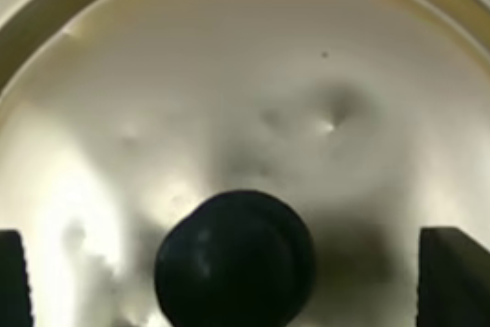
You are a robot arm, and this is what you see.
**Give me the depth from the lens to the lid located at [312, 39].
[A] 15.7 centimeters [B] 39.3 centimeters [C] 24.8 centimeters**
A

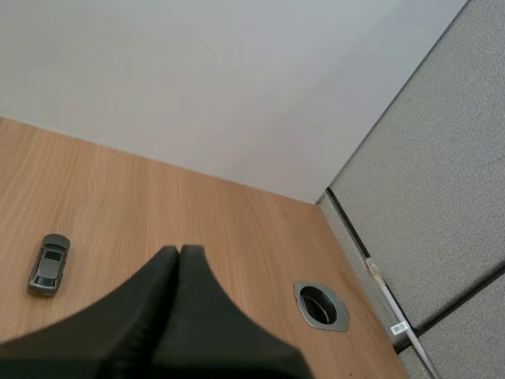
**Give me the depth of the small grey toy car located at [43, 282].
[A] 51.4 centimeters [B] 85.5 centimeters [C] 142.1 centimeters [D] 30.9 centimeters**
D

